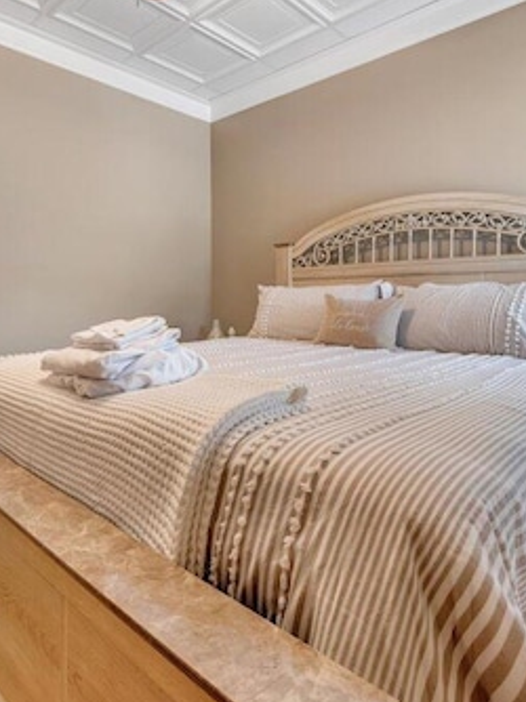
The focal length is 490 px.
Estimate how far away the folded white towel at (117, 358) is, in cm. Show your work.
Edge pixels: (40, 368), (178, 342)
Real size ≈ 38.8 cm
Apparent size = √((178 − 40)² + (368 − 342)²) = 140 px
Distance from the camera = focal length × real size / apparent size = 490 × 38.8 / 140 = 135.8 cm
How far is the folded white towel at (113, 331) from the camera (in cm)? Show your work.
Edge pixels: (70, 339), (167, 327)
Real size ≈ 29.7 cm
Apparent size = √((167 − 70)² + (339 − 327)²) = 98 px
Distance from the camera = focal length × real size / apparent size = 490 × 29.7 / 98 = 148.5 cm
